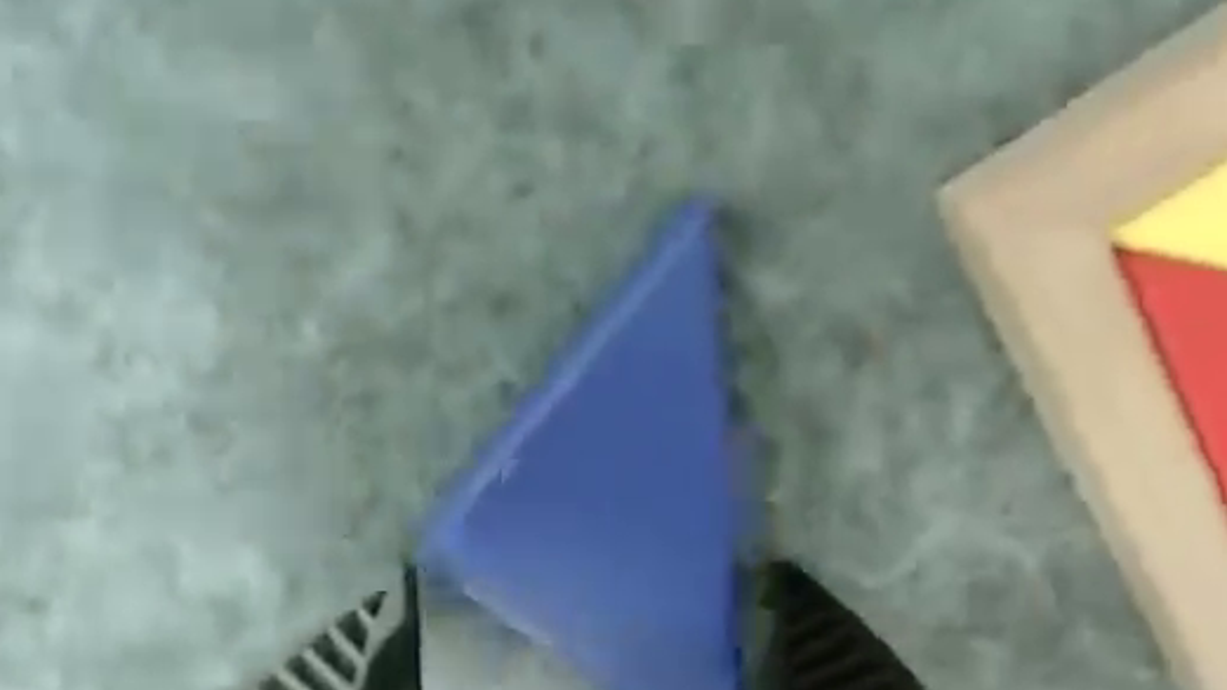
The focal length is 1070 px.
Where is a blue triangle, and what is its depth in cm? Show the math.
Pixel: (589, 528)
Edge pixels: (444, 499), (741, 491)
Apparent size = √((741 − 444)² + (499 − 491)²) = 297 px
Physical size ≈ 3.0 cm
Distance from the camera = focal length × physical size / apparent size = 1070 × 3.0 / 297 = 10.8 cm
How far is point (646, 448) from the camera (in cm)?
10.4
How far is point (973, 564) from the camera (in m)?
0.119
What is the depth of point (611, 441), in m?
0.104
